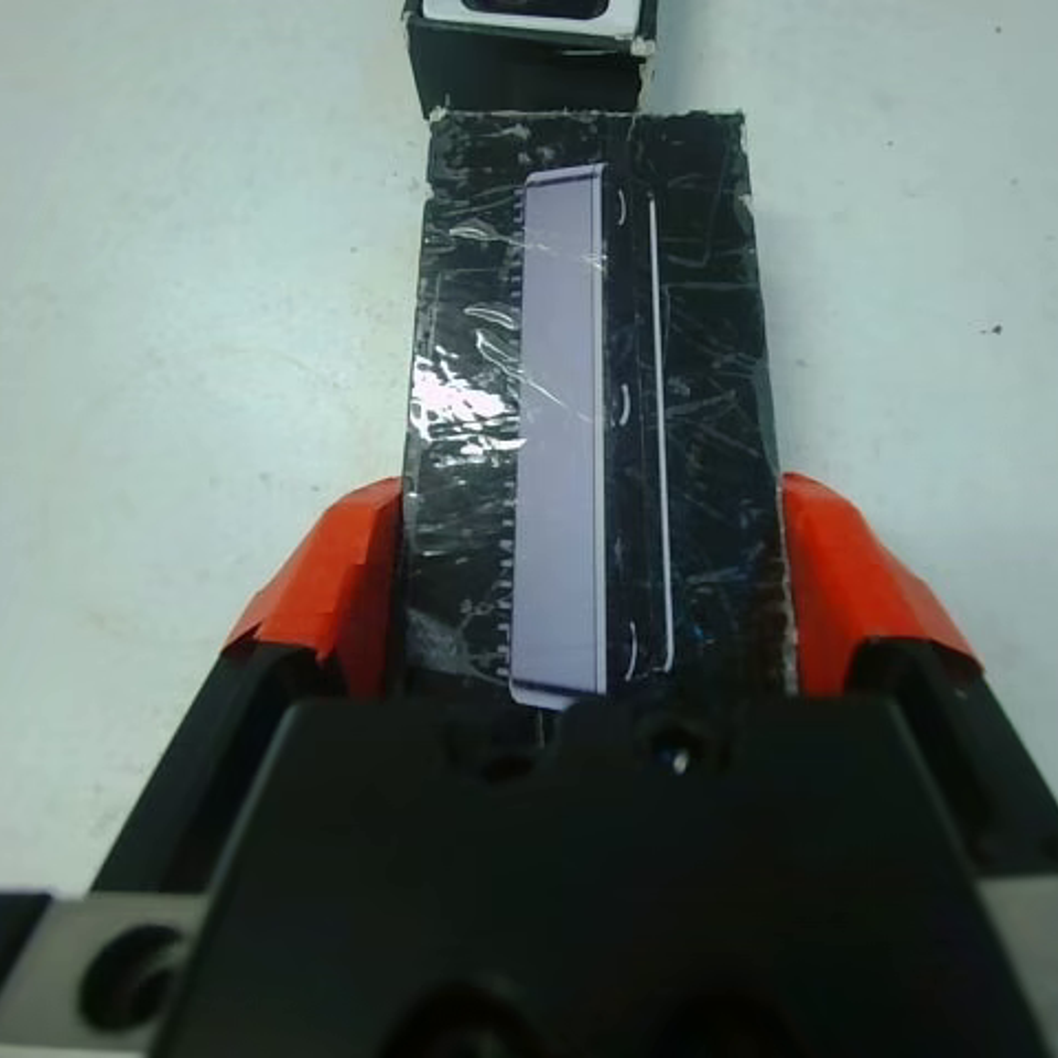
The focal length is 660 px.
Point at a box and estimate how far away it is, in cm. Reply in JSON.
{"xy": [483, 54], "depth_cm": 13.0}
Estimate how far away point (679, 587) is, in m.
0.101
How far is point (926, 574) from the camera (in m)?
0.120
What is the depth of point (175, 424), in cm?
12.7
